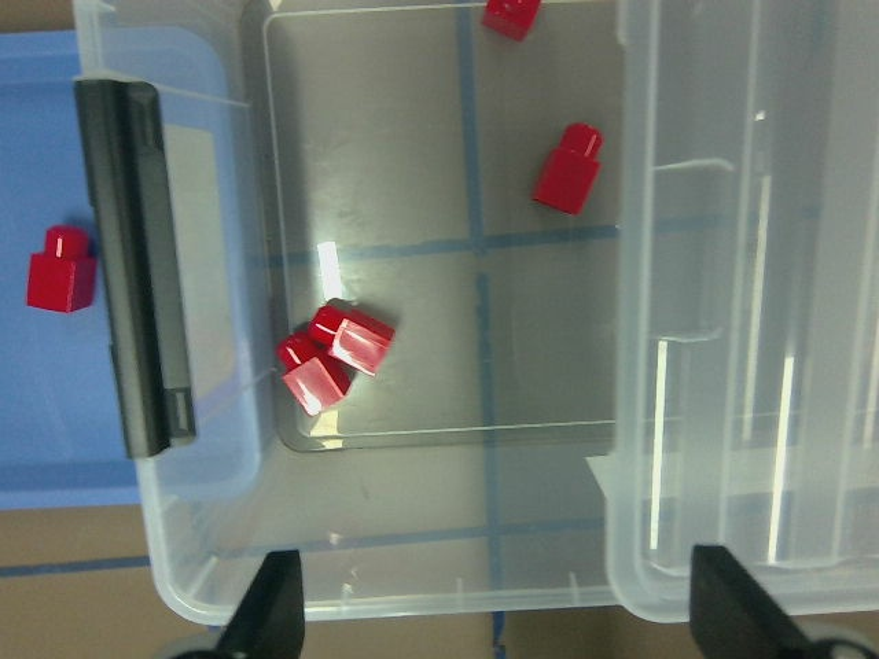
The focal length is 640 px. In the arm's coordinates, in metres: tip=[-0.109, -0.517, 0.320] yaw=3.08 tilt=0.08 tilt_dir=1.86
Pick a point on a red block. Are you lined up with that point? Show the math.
Red block: at (572, 168)
Spot straight below the gripper: (450, 327)
Offset right in the image: about 0.082 m
Offset up in the image: about 0.112 m
Image right, in the arm's axes = (cos(yaw), sin(yaw)) = (cos(3.08), sin(3.08)) = (-0.998, 0.062)
Image up, in the arm's axes = (-sin(yaw), cos(yaw)) = (-0.062, -0.998)
Move = offset right * image right + offset up * image up = 0.082 * (-0.998, 0.062) + 0.112 * (-0.062, -0.998) = (-0.089, -0.107) m
New position = tip + move = (-0.109, -0.517) + (-0.089, -0.107) = (-0.198, -0.624) m
Length of the move = sqrt((-0.089)^2 + (-0.107)^2) = 0.139 m
Lined up (within 0.02 m)? 0.139 >= 0.02, so no
